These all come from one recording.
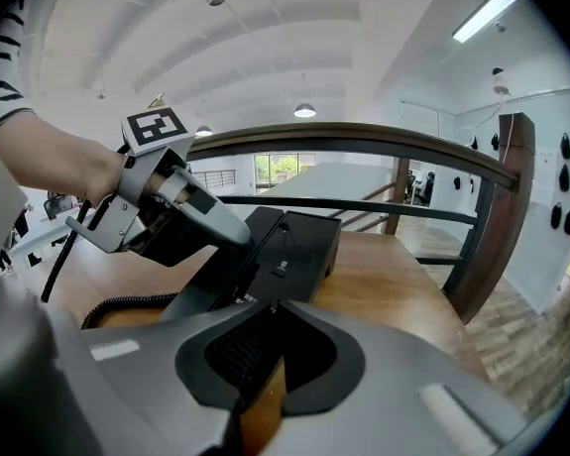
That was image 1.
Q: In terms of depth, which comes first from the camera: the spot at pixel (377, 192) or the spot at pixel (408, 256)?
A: The spot at pixel (408, 256).
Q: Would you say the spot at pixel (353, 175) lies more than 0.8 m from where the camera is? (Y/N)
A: Y.
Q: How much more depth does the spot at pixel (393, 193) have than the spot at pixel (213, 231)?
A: Approx. 1.52 m.
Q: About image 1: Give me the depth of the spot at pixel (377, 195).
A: Approx. 1.73 m.
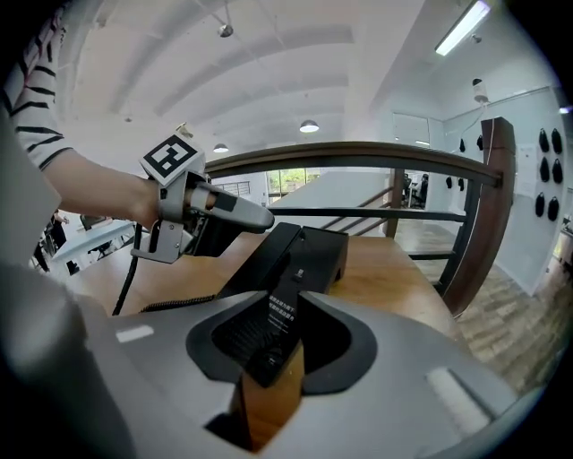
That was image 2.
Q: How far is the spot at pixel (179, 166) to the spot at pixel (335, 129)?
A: Approx. 5.77 m.
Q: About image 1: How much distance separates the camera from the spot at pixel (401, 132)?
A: Approx. 0.33 m.
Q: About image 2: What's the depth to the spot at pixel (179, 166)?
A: Approx. 0.12 m.
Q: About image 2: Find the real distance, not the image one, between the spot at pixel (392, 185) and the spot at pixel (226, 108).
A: Approx. 5.36 m.
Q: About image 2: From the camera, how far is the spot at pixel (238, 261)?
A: Approx. 0.33 m.
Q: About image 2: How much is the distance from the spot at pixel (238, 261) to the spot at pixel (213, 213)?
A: Approx. 0.22 m.
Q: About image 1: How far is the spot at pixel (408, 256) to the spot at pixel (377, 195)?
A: Approx. 1.77 m.
